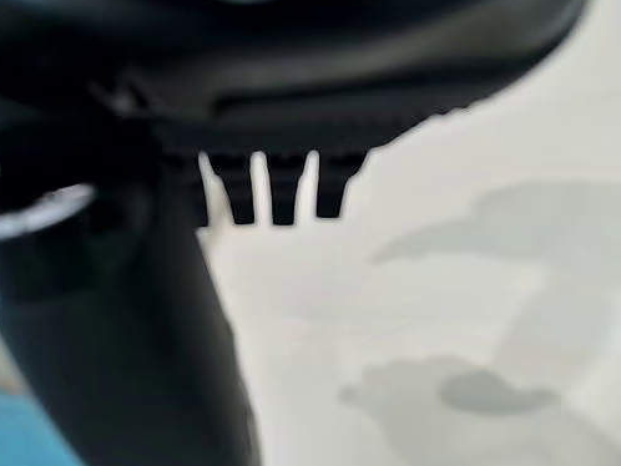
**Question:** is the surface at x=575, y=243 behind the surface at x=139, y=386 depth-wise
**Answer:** yes

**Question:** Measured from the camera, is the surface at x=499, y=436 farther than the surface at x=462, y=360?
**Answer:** no

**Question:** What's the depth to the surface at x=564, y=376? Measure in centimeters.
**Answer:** 22.9 cm

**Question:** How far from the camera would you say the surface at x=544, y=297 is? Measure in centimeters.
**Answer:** 25.7 cm

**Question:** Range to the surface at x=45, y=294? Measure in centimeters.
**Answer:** 6.0 cm

